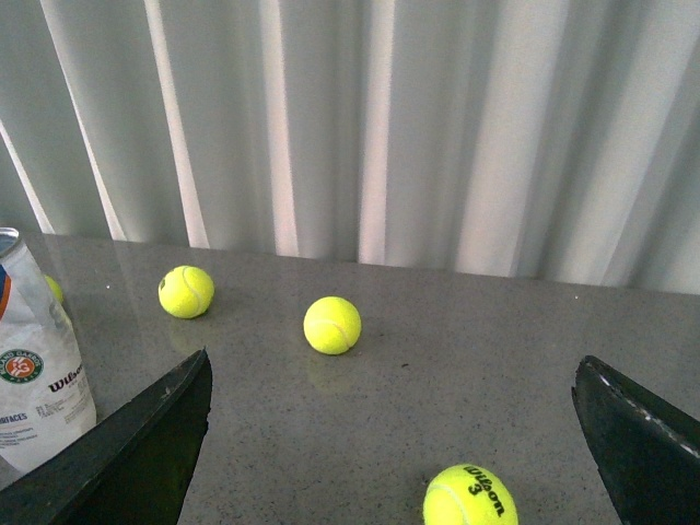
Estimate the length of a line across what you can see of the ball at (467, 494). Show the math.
Actual size ~ 6.0 cm
Edges: (424, 494), (510, 494)
Size in pixels = 510 - 424 = 86 px
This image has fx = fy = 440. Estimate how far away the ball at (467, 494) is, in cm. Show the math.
Distance from the camera = focal length * actual size / size in pixels = 440 * 6.0 / 86 = 30.7 cm
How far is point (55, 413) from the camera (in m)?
0.338
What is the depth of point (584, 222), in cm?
64.3
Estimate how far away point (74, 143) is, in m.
0.676
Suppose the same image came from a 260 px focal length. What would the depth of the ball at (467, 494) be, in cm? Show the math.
Distance from the camera = focal length * actual size / size in pixels = 260 * 6.0 / 86 = 18.1 cm
